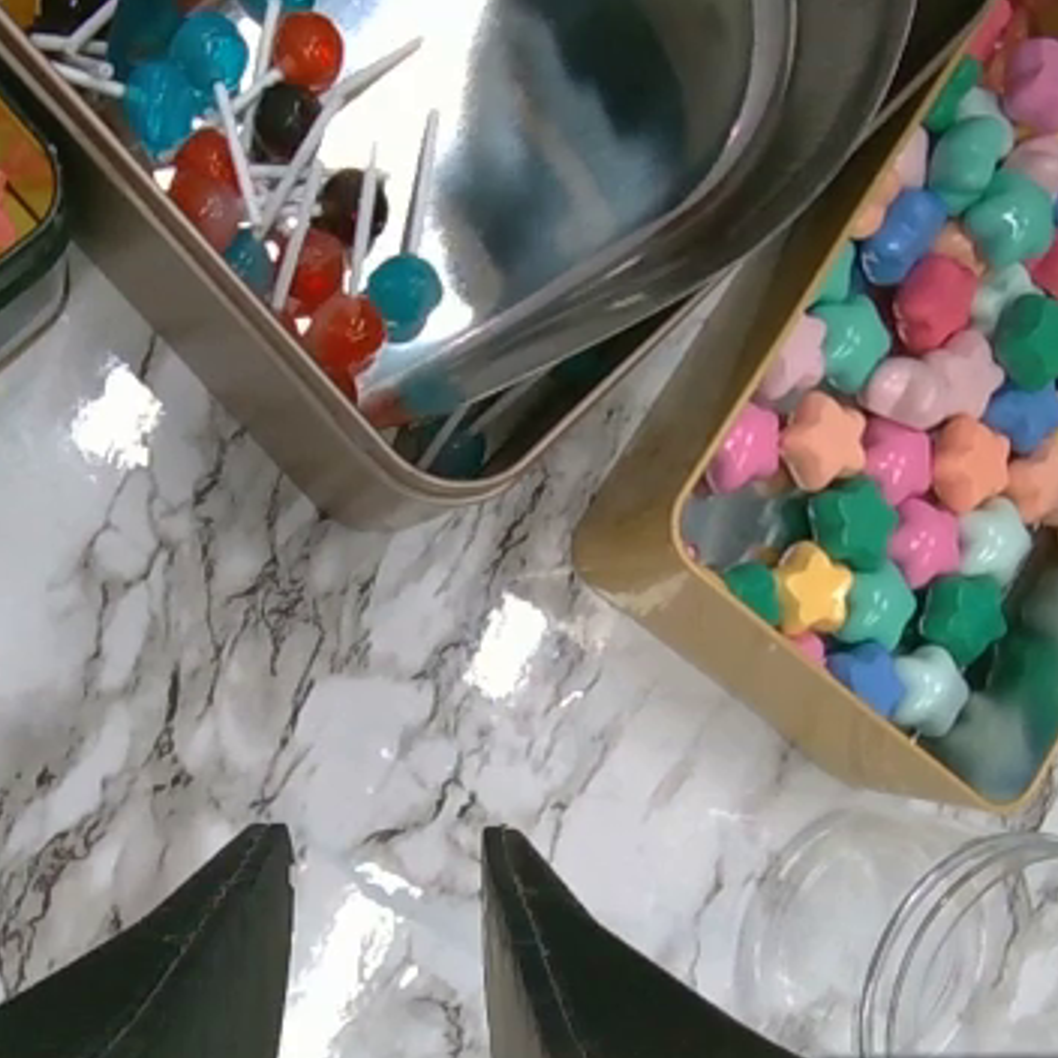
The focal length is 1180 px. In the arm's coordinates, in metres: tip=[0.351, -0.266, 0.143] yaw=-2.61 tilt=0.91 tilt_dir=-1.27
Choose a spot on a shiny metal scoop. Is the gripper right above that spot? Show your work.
Shiny metal scoop: at (641, 118)
Going straight down, the gripper lands at: (246, 792)
Error right in the picture ≈ 0.084 m
Error up in the picture ≈ 0.149 m
Picture right, in the arm's axes = (cos(yaw), sin(yaw)) = (cos(-2.61), sin(-2.61)) = (-0.862, -0.507)
Picture up, in the arm's axes = (-sin(yaw), cos(yaw)) = (0.507, -0.862)
Move = error right · picture right + error up · picture up = 0.084 · (-0.862, -0.507) + 0.149 · (0.507, -0.862) = (0.003, -0.171) m
Goal = tip + move = (0.351, -0.266) + (0.003, -0.171) = (0.354, -0.437) m
Length of the move = √(0.003² + (-0.171)²) = 0.171 m
Lined up (within 0.02 m)? 0.171 ≥ 0.02, so no
